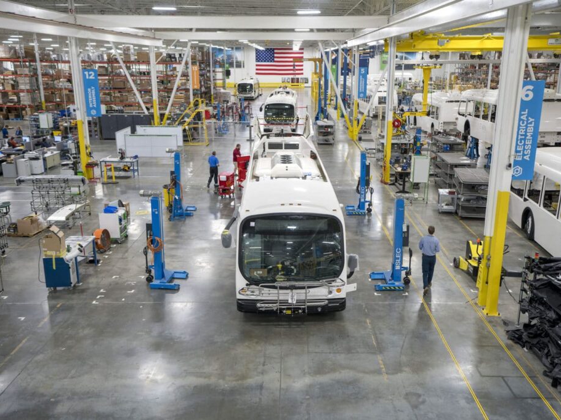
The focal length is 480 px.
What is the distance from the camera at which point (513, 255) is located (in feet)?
41.8

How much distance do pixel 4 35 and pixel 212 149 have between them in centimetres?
2230

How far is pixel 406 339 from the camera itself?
8.90m

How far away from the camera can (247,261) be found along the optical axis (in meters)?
8.99

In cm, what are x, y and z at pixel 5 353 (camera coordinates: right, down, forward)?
(-482, 252, 862)

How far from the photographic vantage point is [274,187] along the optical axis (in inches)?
381

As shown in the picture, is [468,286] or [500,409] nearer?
[500,409]

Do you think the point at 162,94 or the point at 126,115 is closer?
the point at 126,115

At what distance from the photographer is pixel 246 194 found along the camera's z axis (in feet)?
31.9

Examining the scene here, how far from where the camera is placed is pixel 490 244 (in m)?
9.49

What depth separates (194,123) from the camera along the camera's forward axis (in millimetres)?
33834

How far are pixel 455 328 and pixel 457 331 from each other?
114 mm

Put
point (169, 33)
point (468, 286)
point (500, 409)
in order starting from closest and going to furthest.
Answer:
1. point (500, 409)
2. point (468, 286)
3. point (169, 33)

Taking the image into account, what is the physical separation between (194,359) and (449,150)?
1840cm

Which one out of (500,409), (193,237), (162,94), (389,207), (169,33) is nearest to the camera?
(500,409)

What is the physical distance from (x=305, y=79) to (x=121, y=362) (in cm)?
6975

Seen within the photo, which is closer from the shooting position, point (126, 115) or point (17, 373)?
point (17, 373)

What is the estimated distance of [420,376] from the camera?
7830 millimetres

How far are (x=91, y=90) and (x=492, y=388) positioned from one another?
60.3ft

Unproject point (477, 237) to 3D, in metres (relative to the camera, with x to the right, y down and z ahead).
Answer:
(5.78, 0.81, 14.01)

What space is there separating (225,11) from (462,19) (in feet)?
67.4

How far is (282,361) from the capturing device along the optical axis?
827 centimetres

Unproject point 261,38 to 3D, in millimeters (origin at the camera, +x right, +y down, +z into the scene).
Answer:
(-1011, -9144, 25741)
